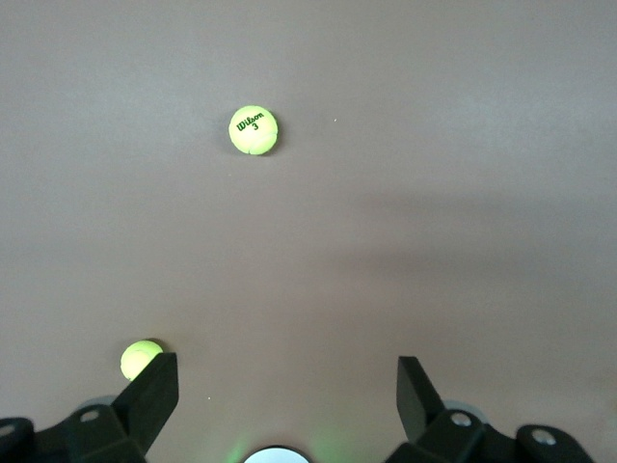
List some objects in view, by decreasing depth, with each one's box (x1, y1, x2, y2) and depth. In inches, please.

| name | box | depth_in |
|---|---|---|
| yellow tennis ball | [121, 340, 163, 381] | 23.8 |
| yellow tennis ball | [228, 106, 278, 155] | 20.2 |

